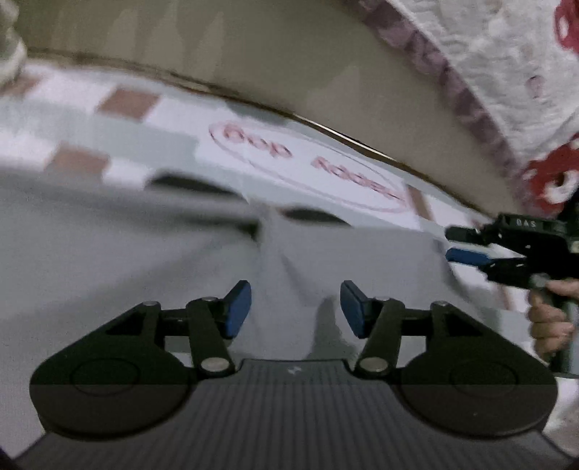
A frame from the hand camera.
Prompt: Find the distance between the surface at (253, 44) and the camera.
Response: 11.3 inches from the camera.

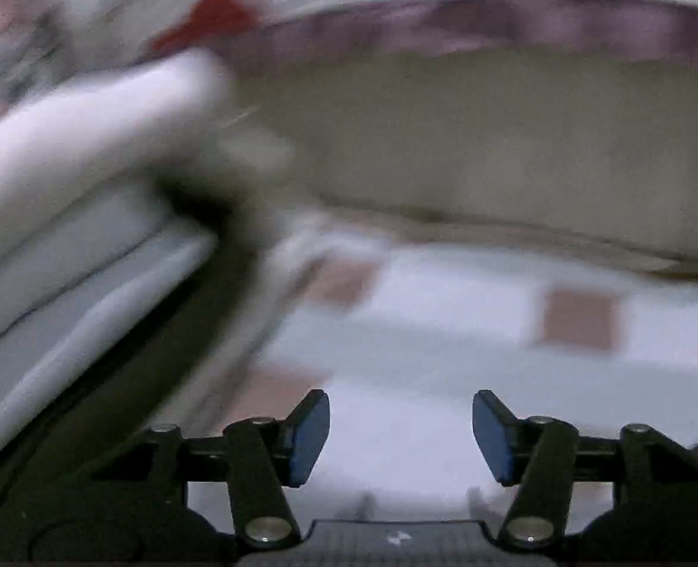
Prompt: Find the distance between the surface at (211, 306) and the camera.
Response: 10.3 inches from the camera.

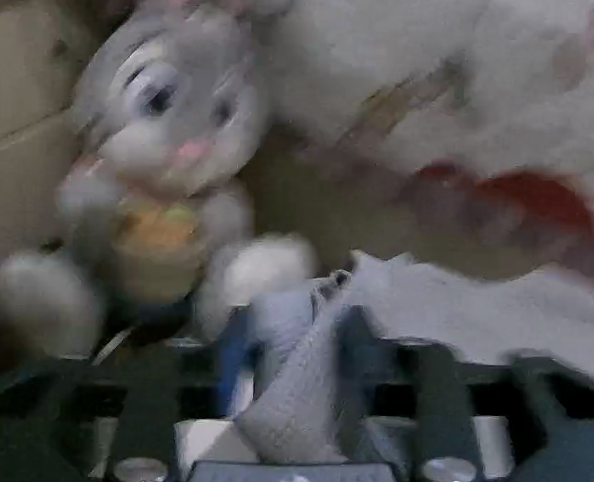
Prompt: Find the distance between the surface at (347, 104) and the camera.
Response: 20.1 inches from the camera.

